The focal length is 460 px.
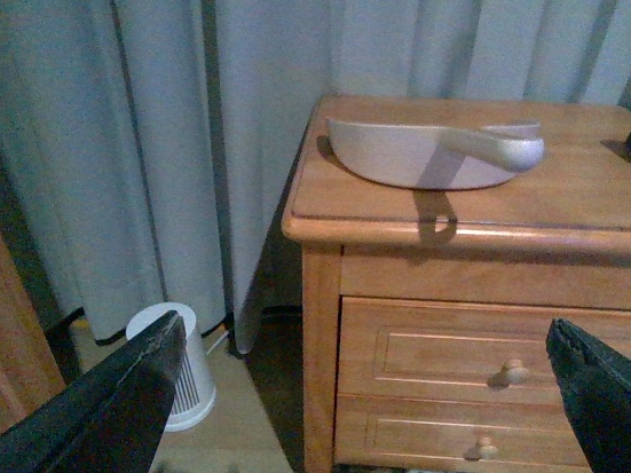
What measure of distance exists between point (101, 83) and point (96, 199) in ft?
0.597

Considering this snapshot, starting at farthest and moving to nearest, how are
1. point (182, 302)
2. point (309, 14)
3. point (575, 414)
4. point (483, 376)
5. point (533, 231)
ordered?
point (182, 302)
point (309, 14)
point (483, 376)
point (533, 231)
point (575, 414)

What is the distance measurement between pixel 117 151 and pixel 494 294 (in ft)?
2.004

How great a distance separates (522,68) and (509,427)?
1.668 ft

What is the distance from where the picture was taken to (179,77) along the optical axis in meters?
0.661

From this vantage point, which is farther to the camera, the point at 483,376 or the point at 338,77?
the point at 338,77

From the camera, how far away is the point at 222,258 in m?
0.858

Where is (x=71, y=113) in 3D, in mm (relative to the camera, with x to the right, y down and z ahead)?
(-352, -177, 661)

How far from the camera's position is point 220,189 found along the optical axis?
0.783m

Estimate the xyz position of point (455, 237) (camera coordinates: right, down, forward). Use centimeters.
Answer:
(12.2, 0.1, 39.8)

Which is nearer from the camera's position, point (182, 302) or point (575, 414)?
point (575, 414)

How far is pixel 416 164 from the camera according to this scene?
43.5 centimetres

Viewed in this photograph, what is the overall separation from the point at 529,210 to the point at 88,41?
24.50 inches

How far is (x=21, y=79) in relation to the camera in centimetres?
61.5

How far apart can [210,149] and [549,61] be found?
1.793 feet

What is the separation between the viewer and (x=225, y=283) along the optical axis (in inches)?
35.02

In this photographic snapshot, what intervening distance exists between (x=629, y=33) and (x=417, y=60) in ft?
0.985

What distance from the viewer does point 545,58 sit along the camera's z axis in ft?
2.235

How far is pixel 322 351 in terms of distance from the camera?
48.9 cm

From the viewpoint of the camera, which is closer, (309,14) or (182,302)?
(309,14)

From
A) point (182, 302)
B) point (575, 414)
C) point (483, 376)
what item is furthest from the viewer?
point (182, 302)

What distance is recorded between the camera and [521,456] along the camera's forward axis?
22.72 inches

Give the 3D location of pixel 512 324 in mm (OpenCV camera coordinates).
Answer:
(198, 89, 453)
